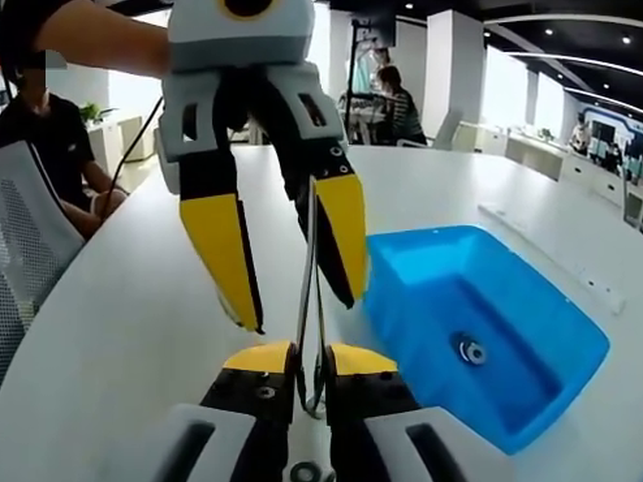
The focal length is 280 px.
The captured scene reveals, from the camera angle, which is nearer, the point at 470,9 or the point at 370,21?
the point at 370,21

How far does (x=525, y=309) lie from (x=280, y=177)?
1.354 ft

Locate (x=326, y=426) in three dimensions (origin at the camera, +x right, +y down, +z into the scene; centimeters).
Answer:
(0.3, 9.9, 12.3)

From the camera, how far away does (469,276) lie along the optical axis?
0.742ft

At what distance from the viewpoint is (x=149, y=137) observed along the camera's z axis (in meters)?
3.436

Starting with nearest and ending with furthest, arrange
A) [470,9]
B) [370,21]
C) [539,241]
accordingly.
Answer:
1. [539,241]
2. [370,21]
3. [470,9]

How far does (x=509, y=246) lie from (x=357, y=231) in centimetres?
29.5

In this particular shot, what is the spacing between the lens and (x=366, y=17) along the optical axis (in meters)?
1.450

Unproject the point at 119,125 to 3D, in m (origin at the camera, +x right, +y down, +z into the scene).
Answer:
(-2.772, -1.524, 2.768)

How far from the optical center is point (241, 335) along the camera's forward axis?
0.175m

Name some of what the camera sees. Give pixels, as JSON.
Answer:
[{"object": "thin metal tweezers", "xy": [314, 280]}]

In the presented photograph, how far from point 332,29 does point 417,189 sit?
4.338 m

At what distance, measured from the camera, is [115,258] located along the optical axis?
22.9cm

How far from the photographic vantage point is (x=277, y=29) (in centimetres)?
10.3

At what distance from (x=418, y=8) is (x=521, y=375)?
493.3cm

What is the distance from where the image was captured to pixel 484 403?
0.084 m

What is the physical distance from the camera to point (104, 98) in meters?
3.002

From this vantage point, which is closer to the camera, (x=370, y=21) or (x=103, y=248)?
(x=103, y=248)
